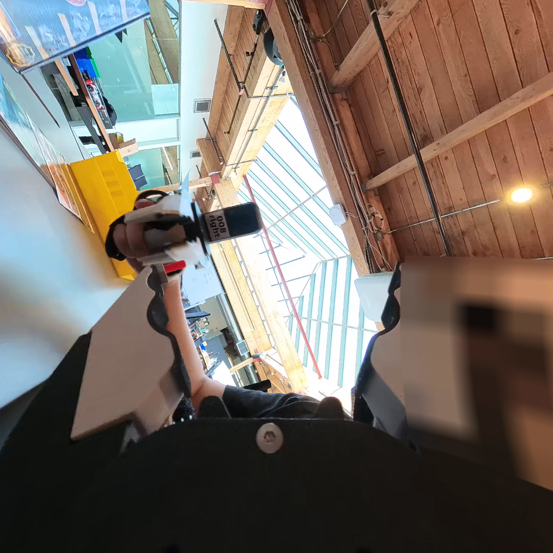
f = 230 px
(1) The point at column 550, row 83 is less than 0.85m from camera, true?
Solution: No.
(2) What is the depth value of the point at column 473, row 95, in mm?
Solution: 1910mm.
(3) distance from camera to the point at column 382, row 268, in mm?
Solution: 2896mm.
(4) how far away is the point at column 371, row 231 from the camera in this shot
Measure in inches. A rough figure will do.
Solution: 114in.
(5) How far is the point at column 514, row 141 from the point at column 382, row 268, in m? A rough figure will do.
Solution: 1.54m.
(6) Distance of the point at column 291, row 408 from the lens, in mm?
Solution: 387mm.
